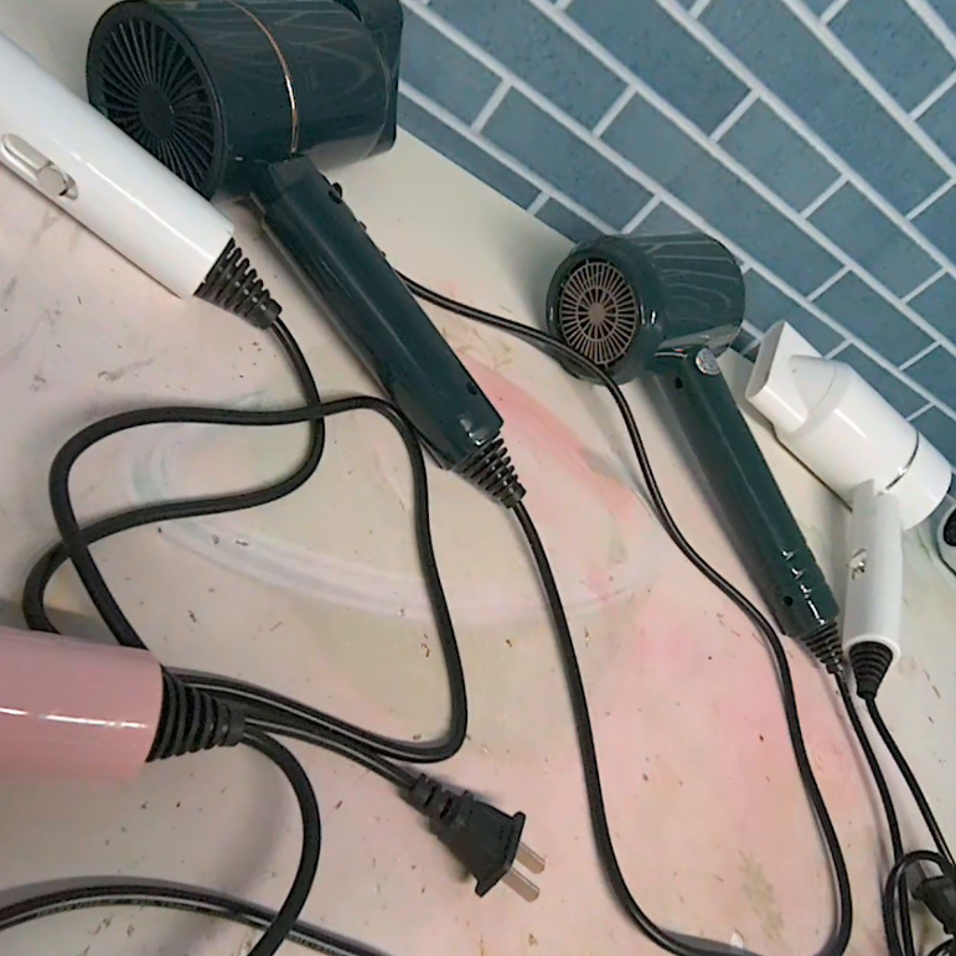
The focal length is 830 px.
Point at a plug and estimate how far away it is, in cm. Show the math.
Position in the image: (475, 827)
Opposite edges: (450, 786), (535, 899)
Span in the image = √((535 - 450)² + (899 - 786)²) = 141 px
Actual span ≈ 4.5 cm
Distance from the camera = focal length × actual span / span in the image = 830 × 4.5 / 141 = 26.5 cm
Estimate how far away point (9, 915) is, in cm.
19.6
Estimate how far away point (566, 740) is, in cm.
33.4
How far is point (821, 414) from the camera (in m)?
0.543
